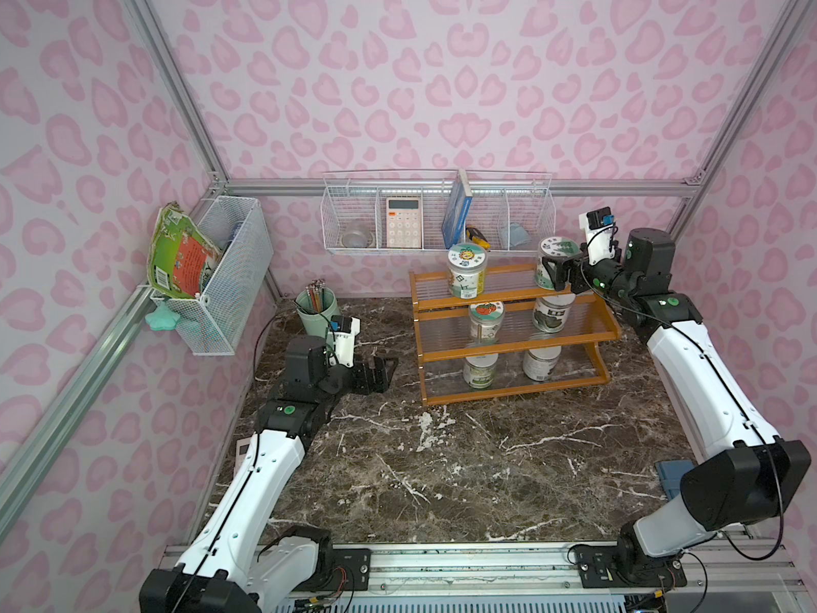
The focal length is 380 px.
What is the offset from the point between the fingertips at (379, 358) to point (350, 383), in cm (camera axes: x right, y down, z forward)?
-3.4, 3.4, -10.9
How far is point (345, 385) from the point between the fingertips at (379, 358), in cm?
13.2
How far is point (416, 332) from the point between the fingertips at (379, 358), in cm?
14.8
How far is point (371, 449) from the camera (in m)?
0.915
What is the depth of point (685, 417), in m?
0.979
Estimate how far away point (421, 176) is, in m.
0.977
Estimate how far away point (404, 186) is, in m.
0.937
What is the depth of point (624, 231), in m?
1.105
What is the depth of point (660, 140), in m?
0.906
